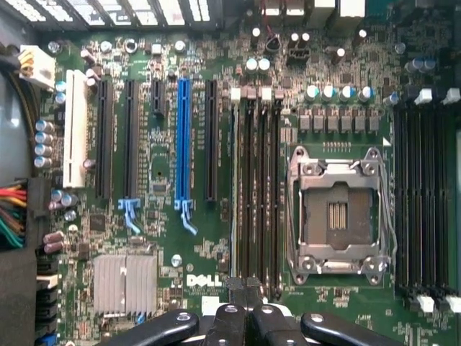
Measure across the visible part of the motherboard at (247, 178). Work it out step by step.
Real span ~ 30.8 cm
Edge pixels: (51, 182), (454, 174)
Span in the image = sqrt((454 - 51)**2 + (182 - 174)**2) = 403 px
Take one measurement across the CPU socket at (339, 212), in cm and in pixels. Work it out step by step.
Real span ~ 8.4 cm
Edge pixels: (339, 273), (340, 159)
Span in the image = sqrt((340 - 339)**2 + (273 - 159)**2) = 114 px
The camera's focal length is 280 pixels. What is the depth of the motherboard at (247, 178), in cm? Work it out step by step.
Depth = focal length * real span / span in the image = 280 * 30.8 / 403 = 21.4 cm
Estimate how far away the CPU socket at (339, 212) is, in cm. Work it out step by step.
Depth = focal length * real span / span in the image = 280 * 8.4 / 114 = 20.6 cm
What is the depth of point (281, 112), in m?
0.219
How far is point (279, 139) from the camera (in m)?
0.216
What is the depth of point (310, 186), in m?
0.208
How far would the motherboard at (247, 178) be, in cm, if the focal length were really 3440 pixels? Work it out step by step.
Depth = focal length * real span / span in the image = 3440 * 30.8 / 403 = 262.9 cm
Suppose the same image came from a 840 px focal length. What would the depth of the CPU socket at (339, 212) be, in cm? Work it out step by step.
Depth = focal length * real span / span in the image = 840 * 8.4 / 114 = 61.9 cm
